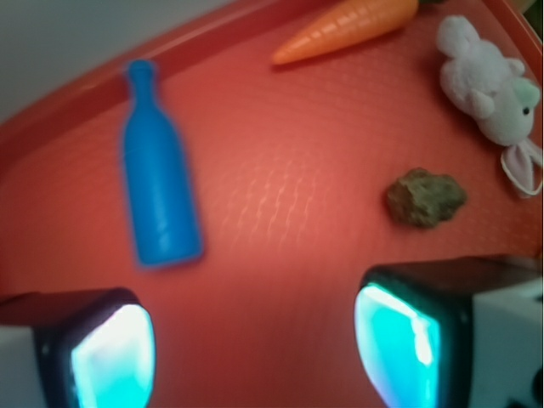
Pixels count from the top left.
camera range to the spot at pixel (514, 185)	6 inches
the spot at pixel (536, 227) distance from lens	6 inches
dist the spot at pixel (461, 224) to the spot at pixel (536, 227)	2 inches
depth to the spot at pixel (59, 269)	6 inches
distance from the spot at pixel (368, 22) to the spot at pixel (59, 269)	9 inches
